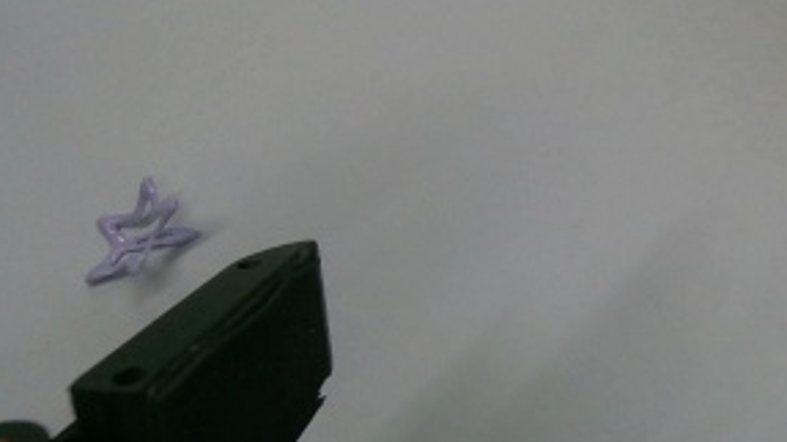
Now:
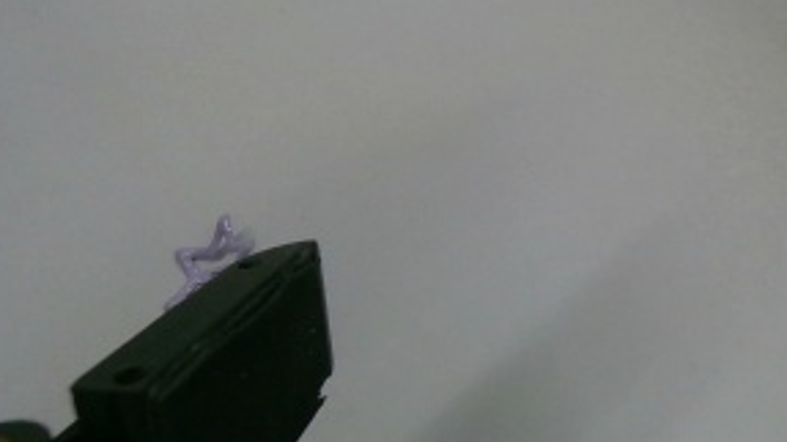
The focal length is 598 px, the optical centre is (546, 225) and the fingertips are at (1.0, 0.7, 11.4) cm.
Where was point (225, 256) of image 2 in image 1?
[152, 223]
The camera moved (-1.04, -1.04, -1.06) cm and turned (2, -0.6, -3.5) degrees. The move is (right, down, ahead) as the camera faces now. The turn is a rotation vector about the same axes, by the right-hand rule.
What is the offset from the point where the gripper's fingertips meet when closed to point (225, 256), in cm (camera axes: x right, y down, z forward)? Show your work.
In image 1: (152, 223)
Lens distortion: small
With the camera's turn undone = (152, 223) rotated by (-2, 0.6, 3.5) degrees = (161, 220)
Parallax in x = 161 - 225 = -64 px
Pixels from centre = 161 - 546 = -385 px
Depth = (focal length * move right - pixels from centre * move ahead) / parallax = (598 * (-1.04) - (-385) * (-1.06)) / (-64) = (-621.92 - 408.1) / (-64) = -1030.02 / (-64) = 16.1 cm
Right of the camera = (x - centre x) * depth / focal length = (225 - 546) * 16.1 / 598 = -8.6 cm
Down from the camera = (y - centre y) * depth / focal length = (256 - 225) * 16.1 / 598 = 0.8 cm
Offset = (right, down, depth) - fingertips = (-8.6, 0.8, 16.1) - (1.0, 0.7, 11.4) = (-9.6, 0.1, 4.7) cm
Would the fingertips close on that exact spot? no
